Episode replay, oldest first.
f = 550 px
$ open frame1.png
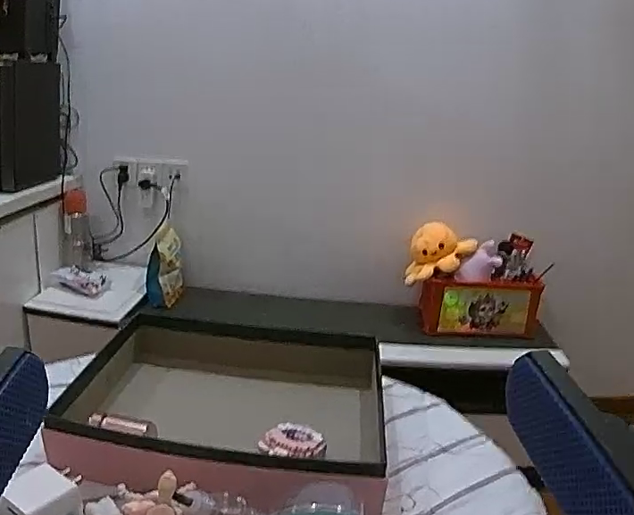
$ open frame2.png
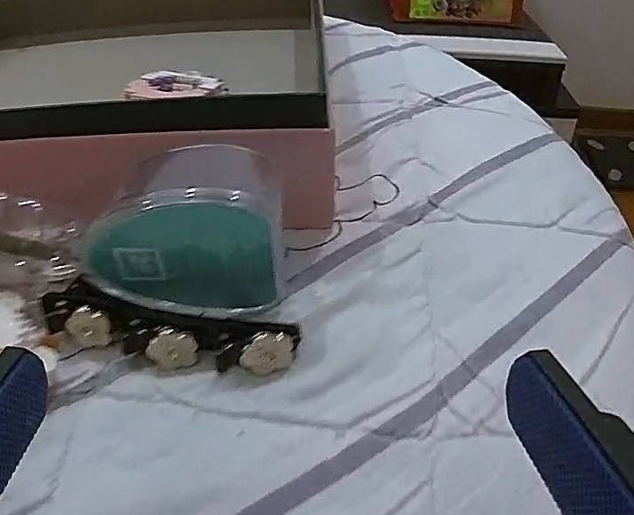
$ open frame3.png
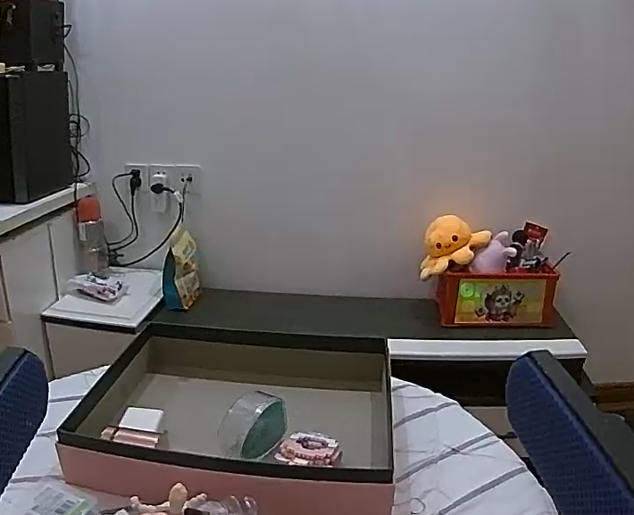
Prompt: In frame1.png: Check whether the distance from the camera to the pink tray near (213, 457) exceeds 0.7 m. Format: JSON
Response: {"answer": false}

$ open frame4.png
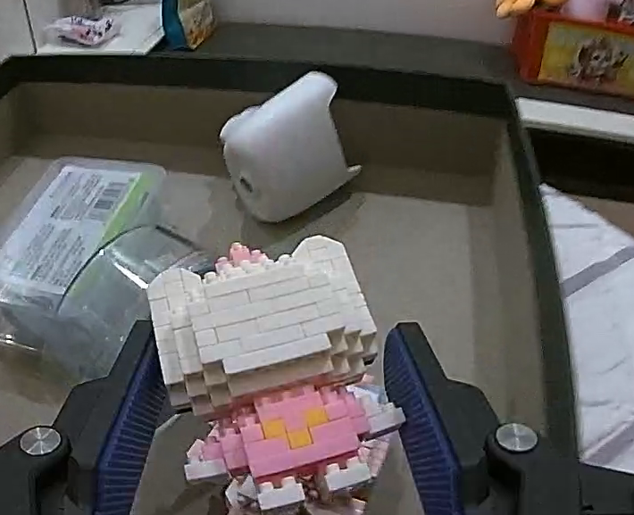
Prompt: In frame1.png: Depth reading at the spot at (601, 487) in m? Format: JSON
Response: {"answer_m": 0.08}

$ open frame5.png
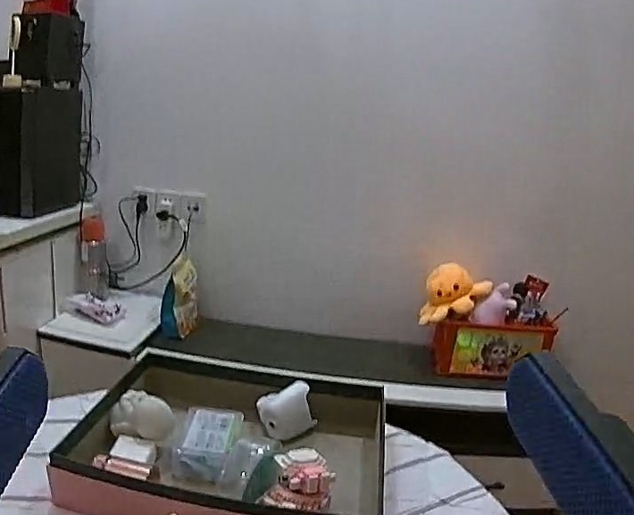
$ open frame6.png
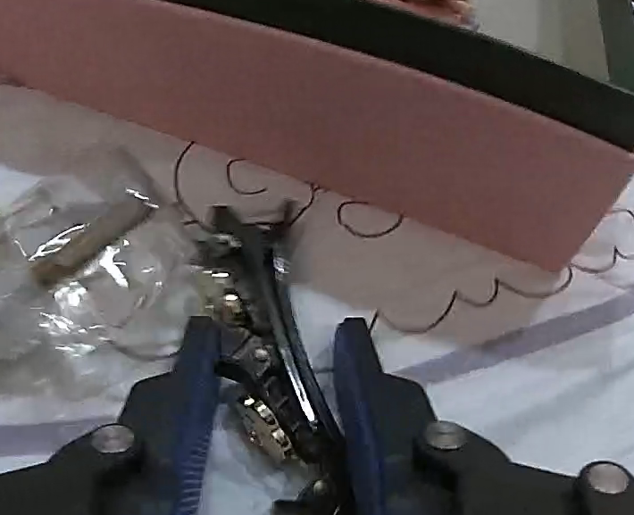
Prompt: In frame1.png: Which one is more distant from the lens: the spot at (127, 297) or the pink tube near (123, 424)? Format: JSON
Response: {"answer": "spot at (127, 297)"}

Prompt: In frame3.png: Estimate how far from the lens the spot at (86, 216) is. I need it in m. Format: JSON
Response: {"answer_m": 1.55}

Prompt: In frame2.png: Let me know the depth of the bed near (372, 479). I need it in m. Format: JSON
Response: {"answer_m": 0.14}

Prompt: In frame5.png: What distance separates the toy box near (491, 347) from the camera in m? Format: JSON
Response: {"answer_m": 1.43}

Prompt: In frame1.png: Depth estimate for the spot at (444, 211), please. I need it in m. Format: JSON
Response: {"answer_m": 1.59}

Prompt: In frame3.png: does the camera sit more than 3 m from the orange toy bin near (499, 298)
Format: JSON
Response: {"answer": false}

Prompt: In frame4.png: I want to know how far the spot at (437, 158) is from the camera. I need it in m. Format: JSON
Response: {"answer_m": 0.26}

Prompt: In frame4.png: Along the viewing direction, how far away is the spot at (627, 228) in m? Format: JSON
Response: {"answer_m": 1.00}

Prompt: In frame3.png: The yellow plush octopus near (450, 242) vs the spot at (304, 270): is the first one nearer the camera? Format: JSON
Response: {"answer": true}

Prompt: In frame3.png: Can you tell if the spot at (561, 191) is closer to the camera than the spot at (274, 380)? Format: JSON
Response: {"answer": false}

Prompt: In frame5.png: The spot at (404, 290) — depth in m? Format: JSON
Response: {"answer_m": 1.63}

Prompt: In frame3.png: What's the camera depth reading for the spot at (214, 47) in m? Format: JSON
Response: {"answer_m": 1.50}

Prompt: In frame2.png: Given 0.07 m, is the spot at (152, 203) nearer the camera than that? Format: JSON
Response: {"answer": false}

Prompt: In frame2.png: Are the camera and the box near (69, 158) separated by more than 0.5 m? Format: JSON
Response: {"answer": false}

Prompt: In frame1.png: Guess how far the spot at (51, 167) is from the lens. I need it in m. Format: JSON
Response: {"answer_m": 1.50}

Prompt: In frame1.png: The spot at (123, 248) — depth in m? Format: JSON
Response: {"answer_m": 1.66}

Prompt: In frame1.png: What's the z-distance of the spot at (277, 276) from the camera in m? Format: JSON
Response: {"answer_m": 1.68}

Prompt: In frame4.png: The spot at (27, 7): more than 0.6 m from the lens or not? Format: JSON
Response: {"answer": true}

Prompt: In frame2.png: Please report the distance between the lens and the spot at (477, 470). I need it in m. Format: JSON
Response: {"answer_m": 0.14}

